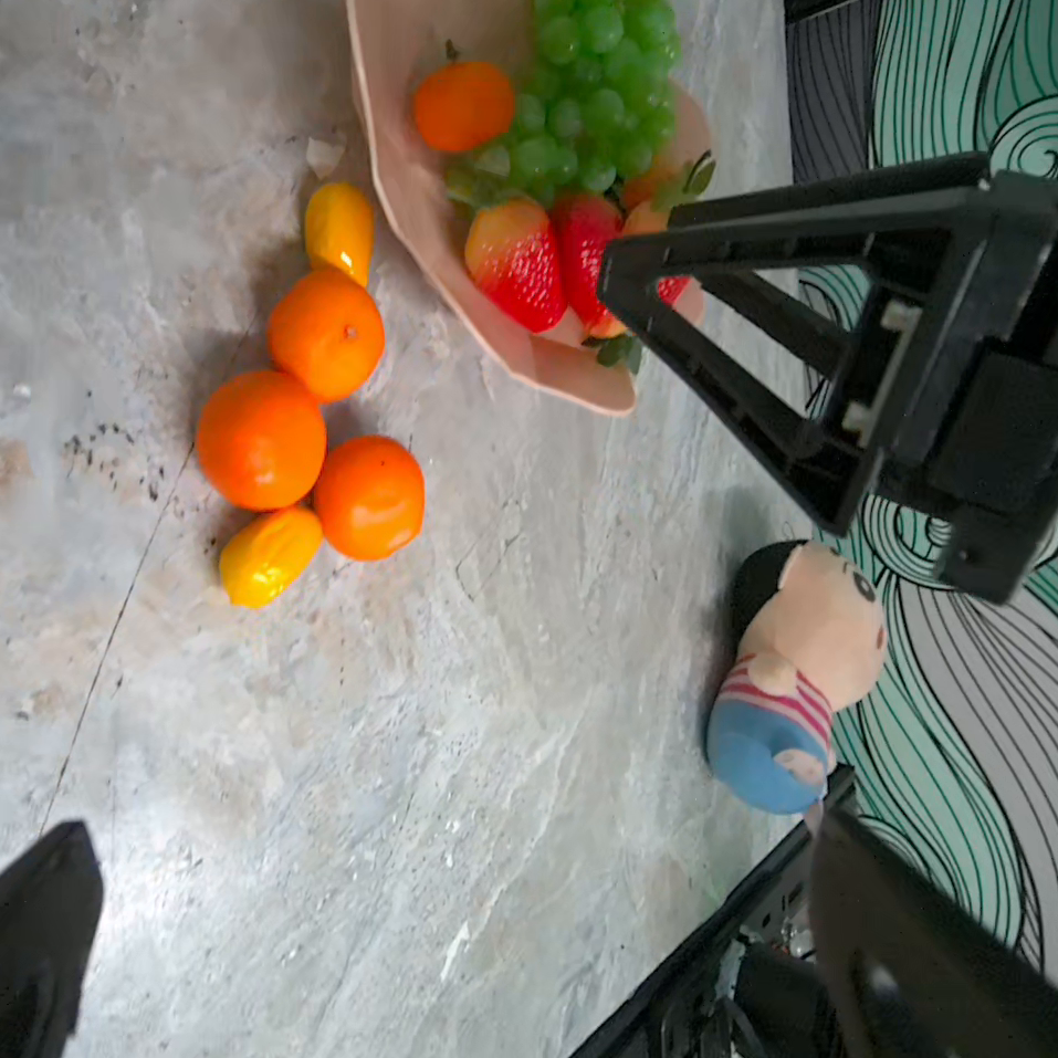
How long does the strawberry located at (513, 261) measure from end to end?
Answer:
2.3 inches
How wide do my fingers need to spread to hold the strawberry located at (513, 261)?
Answer:
1.4 inches
